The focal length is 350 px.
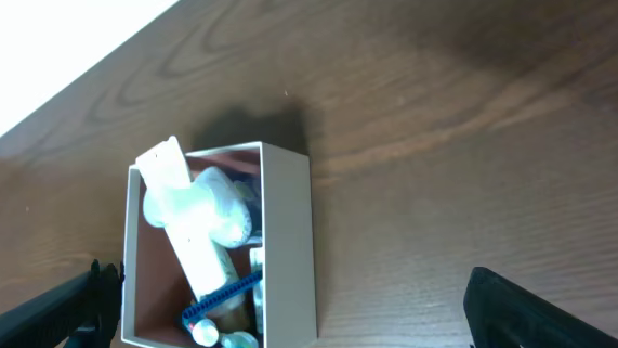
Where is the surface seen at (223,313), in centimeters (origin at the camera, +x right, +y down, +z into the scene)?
(-8.7, 14.2, 35.6)

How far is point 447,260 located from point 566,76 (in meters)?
0.175

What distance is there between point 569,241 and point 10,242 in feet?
3.053

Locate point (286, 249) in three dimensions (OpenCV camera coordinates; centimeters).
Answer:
(-2.1, 6.9, 32.1)

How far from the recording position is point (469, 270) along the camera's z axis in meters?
0.302

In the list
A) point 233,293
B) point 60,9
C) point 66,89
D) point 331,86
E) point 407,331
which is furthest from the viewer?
point 66,89

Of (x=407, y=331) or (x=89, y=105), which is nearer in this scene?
(x=407, y=331)

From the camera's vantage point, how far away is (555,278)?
274mm

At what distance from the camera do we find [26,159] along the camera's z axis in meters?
0.707

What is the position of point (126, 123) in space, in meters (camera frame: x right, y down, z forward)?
(-0.296, -0.082, 0.550)

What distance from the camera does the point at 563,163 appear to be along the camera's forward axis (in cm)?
27.9

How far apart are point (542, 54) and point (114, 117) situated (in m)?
0.587

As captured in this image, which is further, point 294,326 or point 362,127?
point 362,127

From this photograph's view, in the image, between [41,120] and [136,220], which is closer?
[136,220]

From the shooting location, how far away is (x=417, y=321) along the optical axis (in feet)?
1.041

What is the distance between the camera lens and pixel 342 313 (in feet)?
1.148

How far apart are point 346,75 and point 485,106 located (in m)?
0.138

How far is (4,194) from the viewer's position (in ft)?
2.425

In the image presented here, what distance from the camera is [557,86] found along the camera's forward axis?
285 millimetres

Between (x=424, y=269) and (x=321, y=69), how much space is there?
0.230 metres

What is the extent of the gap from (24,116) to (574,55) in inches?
37.70

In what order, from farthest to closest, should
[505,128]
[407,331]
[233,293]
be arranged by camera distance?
1. [233,293]
2. [407,331]
3. [505,128]

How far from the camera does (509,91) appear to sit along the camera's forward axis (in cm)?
30.2
